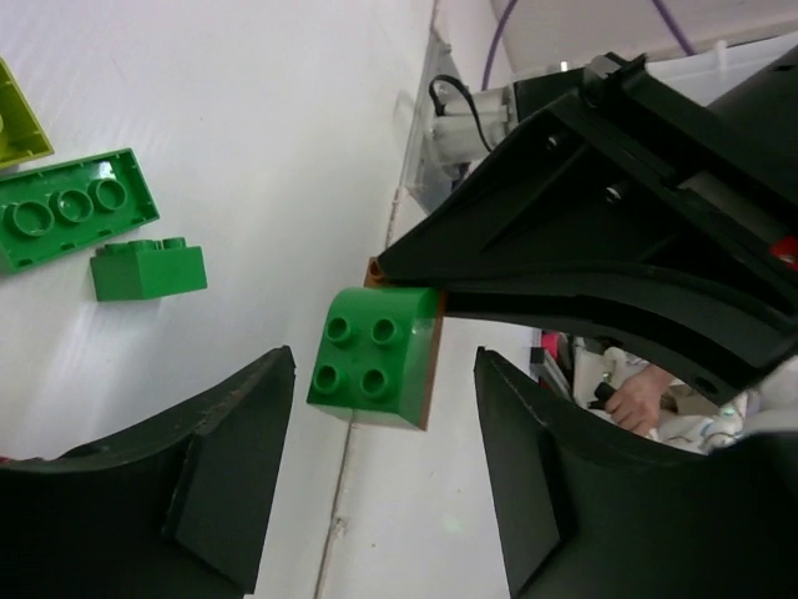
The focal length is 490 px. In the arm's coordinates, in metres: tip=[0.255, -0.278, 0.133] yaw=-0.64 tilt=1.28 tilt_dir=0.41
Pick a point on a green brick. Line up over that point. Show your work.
Green brick: at (368, 356)
Spot straight below the gripper: (381, 360)
Error right in the picture ≈ -0.003 m
Error up in the picture ≈ 0.001 m
Picture right, in the arm's axes = (cos(yaw), sin(yaw)) = (cos(-0.64), sin(-0.64)) = (0.802, -0.597)
Picture up, in the arm's axes = (-sin(yaw), cos(yaw)) = (0.597, 0.802)
Move = error right × picture right + error up × picture up = -0.003 × (0.802, -0.597) + 0.001 × (0.597, 0.802) = (-0.002, 0.003) m
New position = tip + move = (0.255, -0.278) + (-0.002, 0.003) = (0.253, -0.275) m
Length of the move = √((-0.002)² + 0.003²) = 0.004 m
Lined up before the move (within 0.02 m)? 0.004 < 0.02, so yes
